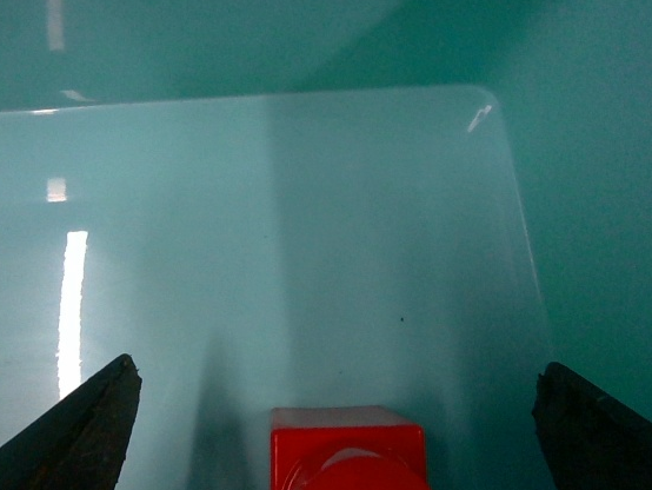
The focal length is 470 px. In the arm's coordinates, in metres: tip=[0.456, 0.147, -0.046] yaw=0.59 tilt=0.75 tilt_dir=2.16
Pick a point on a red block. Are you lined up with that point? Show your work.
Red block: pixel (346, 462)
Going straight down, the gripper lands at: (324, 353)
Offset right in the image ≈ 0.001 m
Offset up in the image ≈ -0.017 m
Image right, in the arm's axes = (cos(yaw), sin(yaw)) = (cos(0.59), sin(0.59)) = (0.831, 0.556)
Image up, in the arm's axes = (-sin(yaw), cos(yaw)) = (-0.556, 0.831)
Move = offset right × image right + offset up × image up = 0.001 × (0.831, 0.556) + (-0.017) × (-0.556, 0.831) = (0.010, -0.014) m
Goal = tip + move = (0.456, 0.147) + (0.010, -0.014) = (0.466, 0.133) m
Distance to move = √(0.010² + (-0.014)²) = 0.017 m
Lined up (within 0.02 m)? 0.017 < 0.02, so yes
